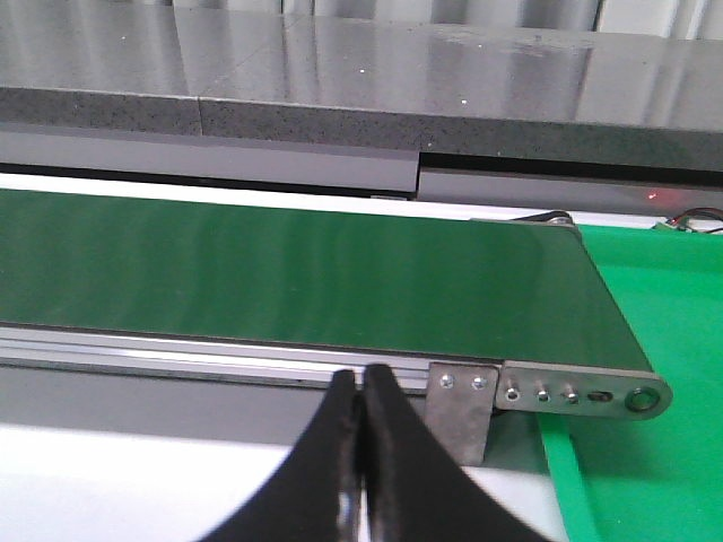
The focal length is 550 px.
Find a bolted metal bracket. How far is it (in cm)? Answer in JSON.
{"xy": [460, 390], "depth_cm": 27.5}
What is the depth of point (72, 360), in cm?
28.6
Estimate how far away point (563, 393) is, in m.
0.27
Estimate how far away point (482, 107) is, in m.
0.55
